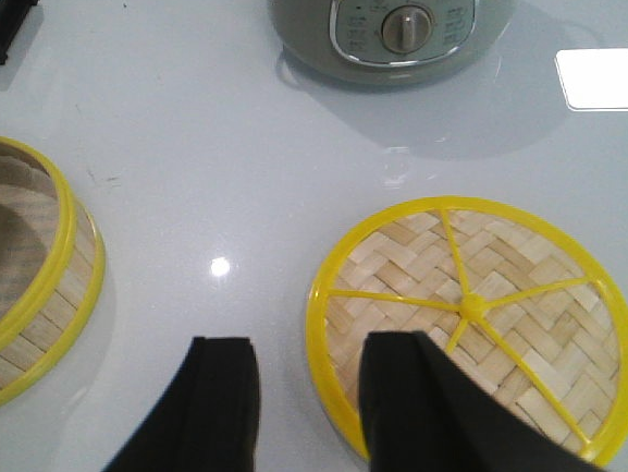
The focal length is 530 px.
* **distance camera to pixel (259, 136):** 51 centimeters
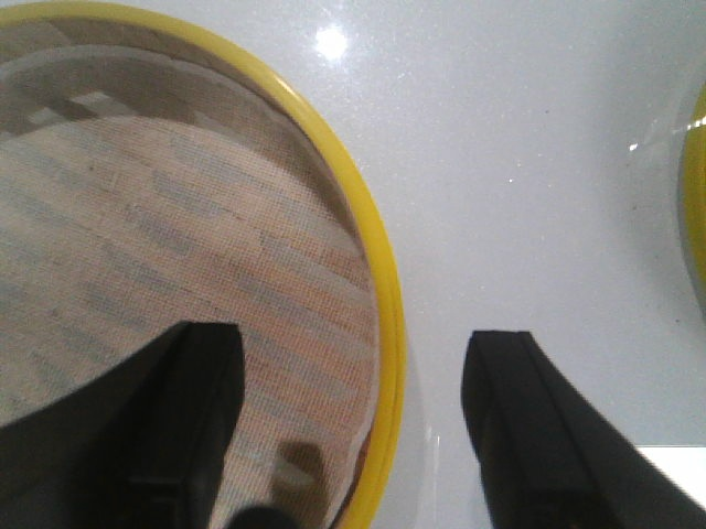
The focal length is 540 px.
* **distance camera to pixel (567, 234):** 22 centimeters
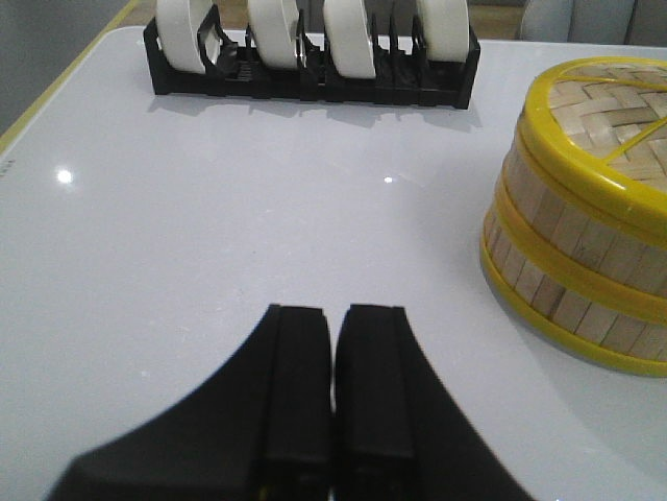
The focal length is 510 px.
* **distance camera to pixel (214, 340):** 38 centimeters
